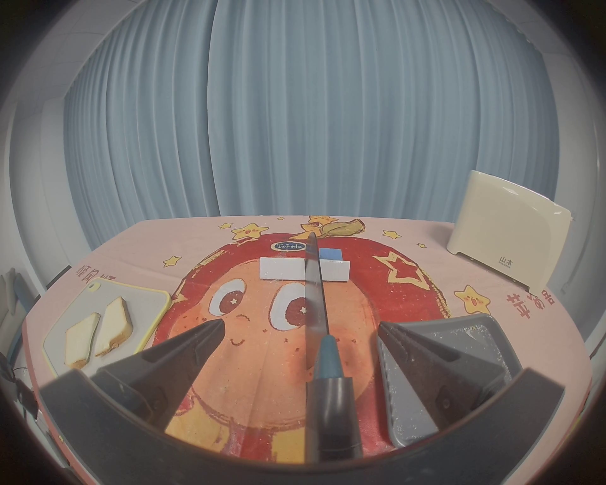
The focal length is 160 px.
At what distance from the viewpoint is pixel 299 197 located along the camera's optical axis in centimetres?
89.9

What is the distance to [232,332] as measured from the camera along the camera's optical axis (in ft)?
0.47

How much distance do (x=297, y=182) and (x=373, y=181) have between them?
41.3 cm

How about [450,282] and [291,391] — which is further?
[450,282]

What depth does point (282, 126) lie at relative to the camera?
2.344 feet

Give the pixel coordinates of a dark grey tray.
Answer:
[483, 341]

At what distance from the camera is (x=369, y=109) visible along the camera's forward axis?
628 millimetres

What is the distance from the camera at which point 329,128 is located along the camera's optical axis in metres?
0.70

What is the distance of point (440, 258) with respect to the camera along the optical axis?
0.789 ft

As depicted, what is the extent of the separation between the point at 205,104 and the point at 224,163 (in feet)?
1.21

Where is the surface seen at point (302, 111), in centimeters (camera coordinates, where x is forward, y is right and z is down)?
(67.5, -0.2, -64.8)

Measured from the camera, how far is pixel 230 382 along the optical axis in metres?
0.10

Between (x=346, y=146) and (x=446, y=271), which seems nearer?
(x=446, y=271)

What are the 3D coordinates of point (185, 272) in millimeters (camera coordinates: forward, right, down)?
(224, -187, 46)

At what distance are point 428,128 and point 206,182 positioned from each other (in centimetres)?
129.9

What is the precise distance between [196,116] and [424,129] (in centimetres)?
124.8

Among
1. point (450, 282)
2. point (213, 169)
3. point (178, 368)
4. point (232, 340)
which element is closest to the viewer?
point (178, 368)

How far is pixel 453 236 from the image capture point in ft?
0.81

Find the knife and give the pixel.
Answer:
(315, 297)
